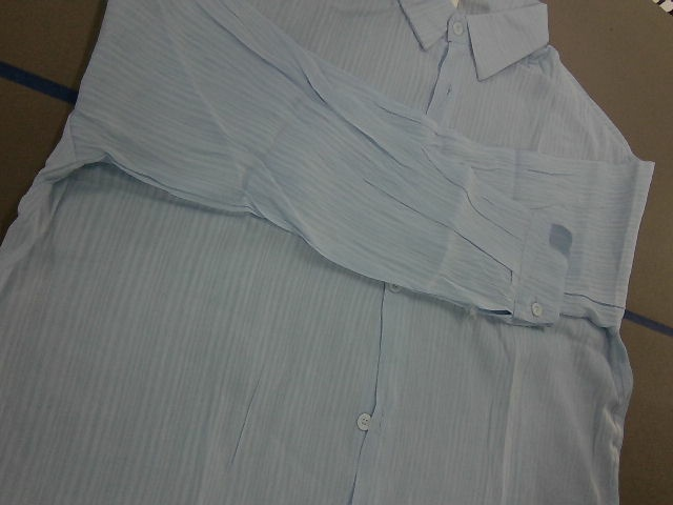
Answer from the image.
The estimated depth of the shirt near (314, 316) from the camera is 37 cm.
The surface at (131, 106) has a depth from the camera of 33 cm.
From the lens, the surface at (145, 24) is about 35 cm away.
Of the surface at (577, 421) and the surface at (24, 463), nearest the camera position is the surface at (24, 463).
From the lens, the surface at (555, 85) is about 51 cm away.
